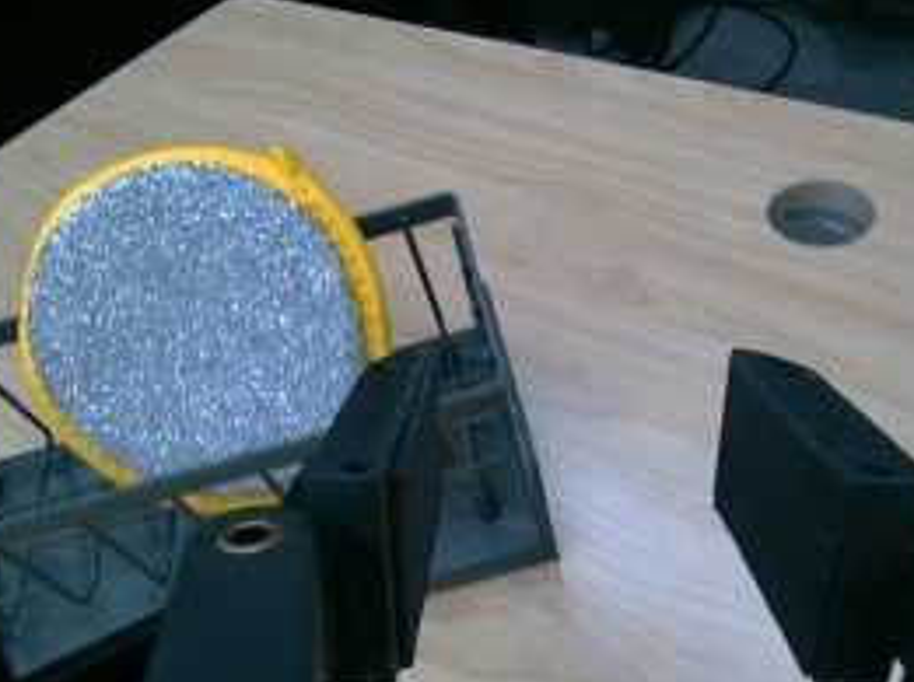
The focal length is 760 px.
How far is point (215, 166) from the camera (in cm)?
22.9
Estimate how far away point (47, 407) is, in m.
0.241
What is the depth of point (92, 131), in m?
0.549
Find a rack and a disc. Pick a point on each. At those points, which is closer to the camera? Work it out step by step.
Rack: pixel (509, 533), depth ≈ 27.4 cm
Disc: pixel (190, 323), depth ≈ 23.7 cm
Depths: 23.7 < 27.4
Closer to the camera: disc
